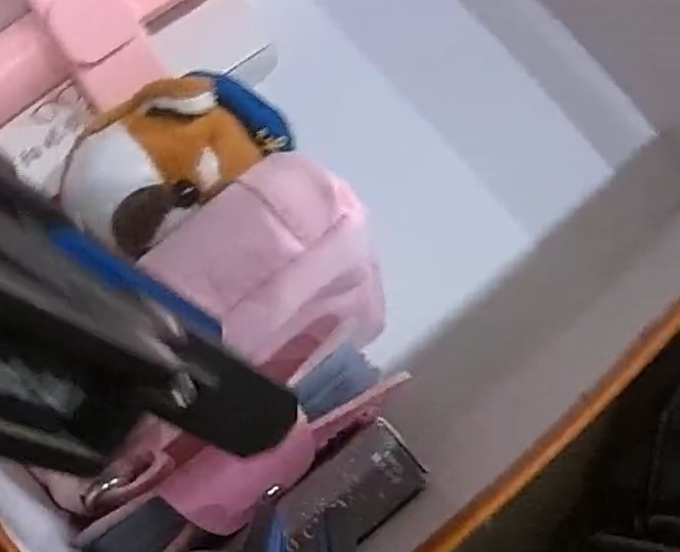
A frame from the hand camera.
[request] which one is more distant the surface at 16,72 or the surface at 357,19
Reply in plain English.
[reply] It would be the surface at 357,19.
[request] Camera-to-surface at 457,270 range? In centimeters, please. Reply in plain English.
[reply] The surface at 457,270 sits about 28.1 cm away.
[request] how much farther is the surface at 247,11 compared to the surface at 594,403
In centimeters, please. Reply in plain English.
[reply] 10.7 cm.
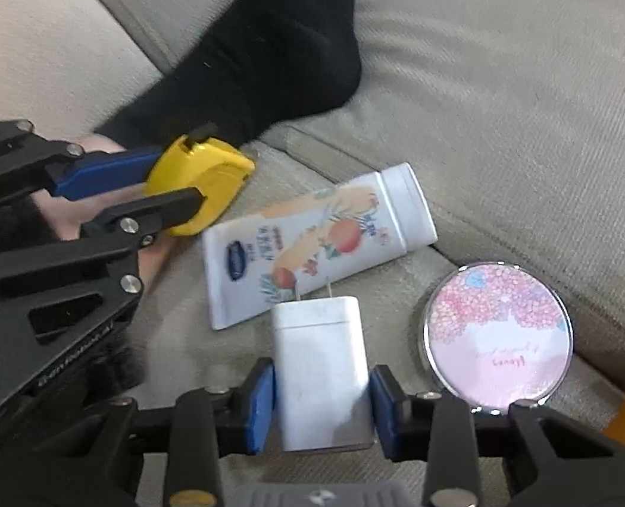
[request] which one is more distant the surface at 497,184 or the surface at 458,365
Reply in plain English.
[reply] It would be the surface at 497,184.
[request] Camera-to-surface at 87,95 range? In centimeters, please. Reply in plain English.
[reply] The surface at 87,95 sits about 24.8 cm away.
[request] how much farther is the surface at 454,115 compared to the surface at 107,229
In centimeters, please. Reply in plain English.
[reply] 8.3 cm.
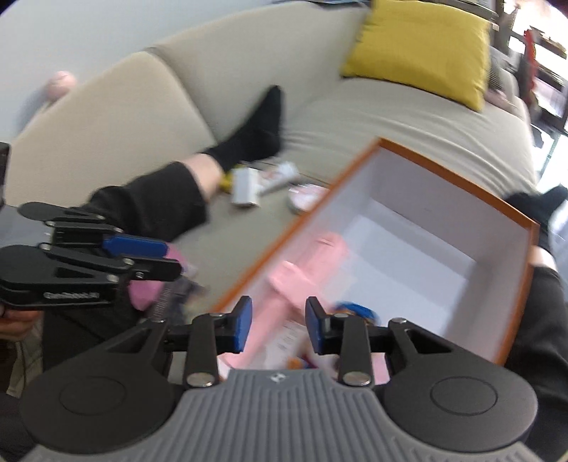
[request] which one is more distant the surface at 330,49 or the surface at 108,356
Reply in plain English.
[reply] It would be the surface at 330,49.
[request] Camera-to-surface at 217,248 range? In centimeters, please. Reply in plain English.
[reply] The surface at 217,248 sits about 37.8 cm away.
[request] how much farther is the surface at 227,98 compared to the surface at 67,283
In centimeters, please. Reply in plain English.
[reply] 38.7 cm.
